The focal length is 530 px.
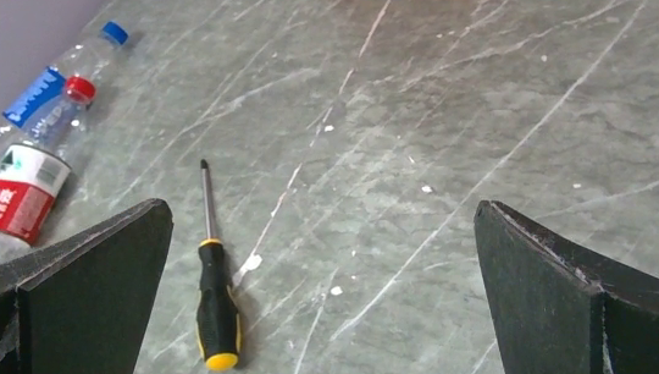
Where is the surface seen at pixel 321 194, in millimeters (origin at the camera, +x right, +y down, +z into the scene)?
(-6, 6, 418)

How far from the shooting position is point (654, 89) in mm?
330

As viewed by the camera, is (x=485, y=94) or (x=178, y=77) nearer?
(x=485, y=94)

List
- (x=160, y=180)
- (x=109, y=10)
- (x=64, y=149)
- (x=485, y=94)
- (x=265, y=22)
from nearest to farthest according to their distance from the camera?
(x=485, y=94), (x=160, y=180), (x=265, y=22), (x=64, y=149), (x=109, y=10)

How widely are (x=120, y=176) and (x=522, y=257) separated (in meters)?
0.510

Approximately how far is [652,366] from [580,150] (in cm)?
30.0

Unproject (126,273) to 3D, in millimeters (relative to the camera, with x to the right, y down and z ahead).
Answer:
(-47, 20, 124)

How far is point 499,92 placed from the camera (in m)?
0.384

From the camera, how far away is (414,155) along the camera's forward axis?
39.3 centimetres

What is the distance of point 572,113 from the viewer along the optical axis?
350 mm

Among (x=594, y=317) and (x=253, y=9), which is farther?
(x=253, y=9)

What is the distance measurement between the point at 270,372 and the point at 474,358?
138 mm

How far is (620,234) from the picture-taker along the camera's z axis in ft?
0.991

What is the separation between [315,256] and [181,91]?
11.11 inches

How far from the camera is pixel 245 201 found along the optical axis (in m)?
0.451

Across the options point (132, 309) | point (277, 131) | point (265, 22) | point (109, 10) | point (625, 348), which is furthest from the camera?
point (109, 10)

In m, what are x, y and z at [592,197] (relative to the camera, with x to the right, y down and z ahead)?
(0.160, 0.006, 0.318)

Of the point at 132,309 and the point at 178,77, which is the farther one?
the point at 178,77

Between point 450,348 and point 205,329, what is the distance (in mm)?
165

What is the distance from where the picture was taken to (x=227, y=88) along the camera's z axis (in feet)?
1.762

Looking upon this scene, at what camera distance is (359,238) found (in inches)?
15.08

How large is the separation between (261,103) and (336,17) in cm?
11.3

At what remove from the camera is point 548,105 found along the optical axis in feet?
1.182
